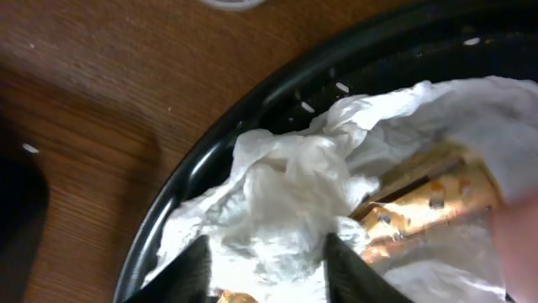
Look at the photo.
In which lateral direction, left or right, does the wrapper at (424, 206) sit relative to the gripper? right
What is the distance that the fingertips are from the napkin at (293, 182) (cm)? 2.7
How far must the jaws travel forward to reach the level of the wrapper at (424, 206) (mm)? 9
